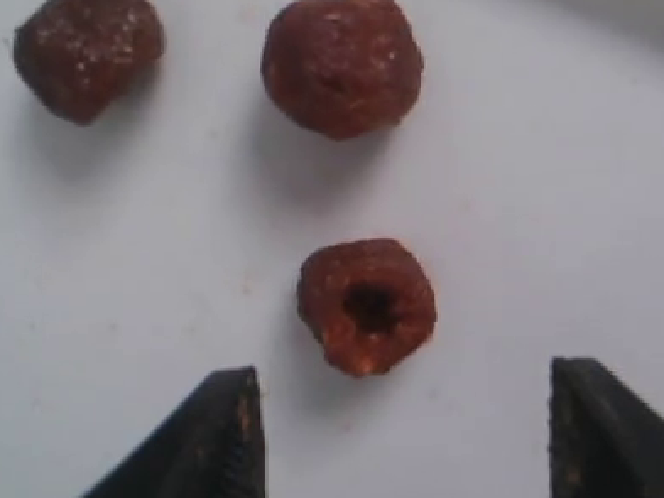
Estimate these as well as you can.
> How far are the tips of the gripper jaws from the tray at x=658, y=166? Use inches.
3.1 in
